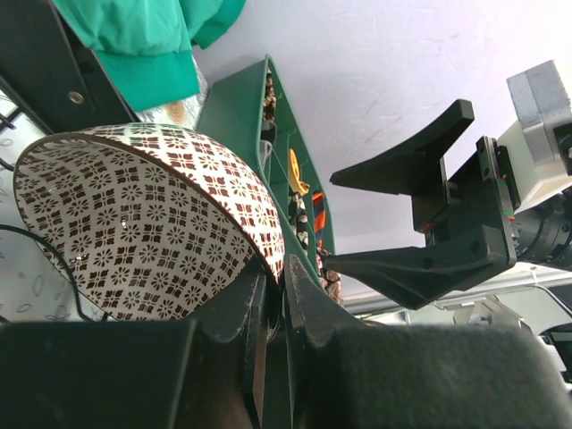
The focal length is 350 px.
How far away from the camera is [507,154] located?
0.744 feet

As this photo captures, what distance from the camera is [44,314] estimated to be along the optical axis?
0.174 m

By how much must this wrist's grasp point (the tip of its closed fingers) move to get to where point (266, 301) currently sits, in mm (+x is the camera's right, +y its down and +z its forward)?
(-3, 10, -32)

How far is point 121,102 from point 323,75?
0.384m

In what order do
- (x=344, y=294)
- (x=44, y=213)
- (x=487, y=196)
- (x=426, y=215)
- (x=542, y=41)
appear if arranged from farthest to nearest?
(x=344, y=294)
(x=542, y=41)
(x=426, y=215)
(x=487, y=196)
(x=44, y=213)

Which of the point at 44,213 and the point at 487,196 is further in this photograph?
the point at 487,196

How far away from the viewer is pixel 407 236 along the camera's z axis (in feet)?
2.377

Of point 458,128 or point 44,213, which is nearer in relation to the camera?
point 44,213

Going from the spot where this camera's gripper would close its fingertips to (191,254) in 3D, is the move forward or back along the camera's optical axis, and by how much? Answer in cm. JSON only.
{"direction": "forward", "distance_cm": 3.0}

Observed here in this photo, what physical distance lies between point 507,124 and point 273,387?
1.668 feet

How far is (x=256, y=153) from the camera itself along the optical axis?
294 millimetres

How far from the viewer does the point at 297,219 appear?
0.467m

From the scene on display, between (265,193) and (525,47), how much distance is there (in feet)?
1.617

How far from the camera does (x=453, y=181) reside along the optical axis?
27.9 centimetres

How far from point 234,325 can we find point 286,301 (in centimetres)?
3.7

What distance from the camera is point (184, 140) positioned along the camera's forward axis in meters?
0.115

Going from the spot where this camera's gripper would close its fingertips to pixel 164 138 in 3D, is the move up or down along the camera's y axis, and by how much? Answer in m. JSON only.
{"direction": "up", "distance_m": 0.043}

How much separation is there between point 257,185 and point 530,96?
15.9 cm

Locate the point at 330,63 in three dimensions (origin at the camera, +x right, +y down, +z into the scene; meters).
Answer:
(0.069, -0.207, 0.469)

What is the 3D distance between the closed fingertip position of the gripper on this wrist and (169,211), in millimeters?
63

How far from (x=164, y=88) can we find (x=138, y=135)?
0.610 feet

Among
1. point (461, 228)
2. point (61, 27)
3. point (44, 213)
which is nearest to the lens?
point (61, 27)

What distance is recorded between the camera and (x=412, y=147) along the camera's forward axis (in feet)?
0.907

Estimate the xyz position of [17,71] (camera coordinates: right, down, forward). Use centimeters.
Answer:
(-10.7, -6.0, 14.2)

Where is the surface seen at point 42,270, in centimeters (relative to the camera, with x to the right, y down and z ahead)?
(-12.2, 2.7, 17.8)

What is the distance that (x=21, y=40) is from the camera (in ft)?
0.432

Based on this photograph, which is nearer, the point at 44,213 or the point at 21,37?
the point at 21,37
